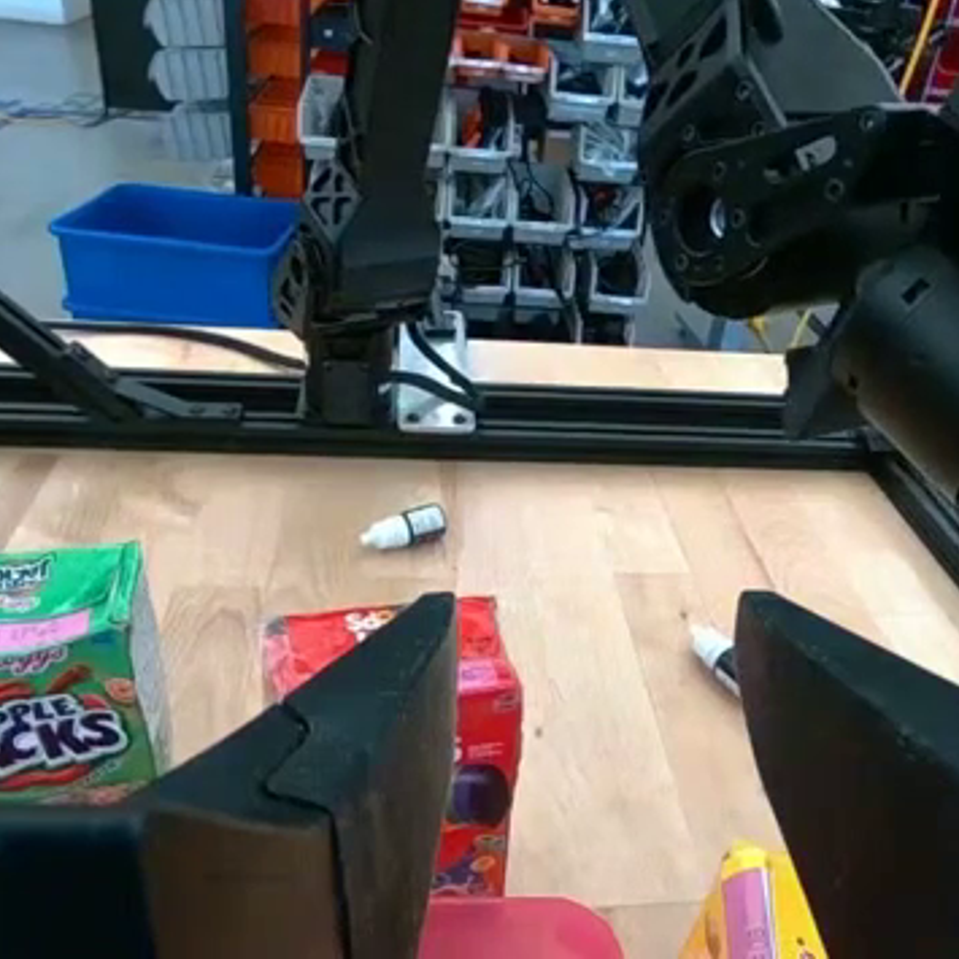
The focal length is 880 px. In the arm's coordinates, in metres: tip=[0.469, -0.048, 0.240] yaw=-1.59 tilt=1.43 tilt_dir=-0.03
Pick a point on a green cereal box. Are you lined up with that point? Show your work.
Green cereal box: at (6, 674)
Going straight down, the gripper lands: below the image
Gap right in the image ≈ -0.151 m
Gap up in the image ≈ 0.113 m
Image right, in the arm's axes = (cos(yaw), sin(yaw)) = (cos(-1.59), sin(-1.59)) = (-0.019, -1.000)
Image up, in the arm's axes = (-sin(yaw), cos(yaw)) = (1.000, -0.019)
Move = gap right · image right + gap up · image up = -0.151 · (-0.019, -1.000) + 0.113 · (1.000, -0.019) = (0.116, 0.149) m
Goal = tip + move = (0.469, -0.048) + (0.116, 0.149) = (0.585, 0.101) m
Distance to move = √(0.116² + 0.149²) = 0.189 m
Lined up (within 0.02 m)? 0.189 ≥ 0.02, so no
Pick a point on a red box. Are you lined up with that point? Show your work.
Red box: at (487, 717)
Going straight down, the gripper lands: below the image
Gap right in the image ≈ -0.006 m
Gap up in the image ≈ 0.106 m
Image right, in the arm's axes = (cos(yaw), sin(yaw)) = (cos(-1.59), sin(-1.59)) = (-0.019, -1.000)
Image up, in the arm's axes = (-sin(yaw), cos(yaw)) = (1.000, -0.019)
Move = gap right · image right + gap up · image up = -0.006 · (-0.019, -1.000) + 0.106 · (1.000, -0.019) = (0.106, 0.004) m
Goal = tip + move = (0.469, -0.048) + (0.106, 0.004) = (0.575, -0.044) m
Distance to move = √(0.106² + 0.004²) = 0.106 m
Lined up (within 0.02 m)? 0.106 ≥ 0.02, so no
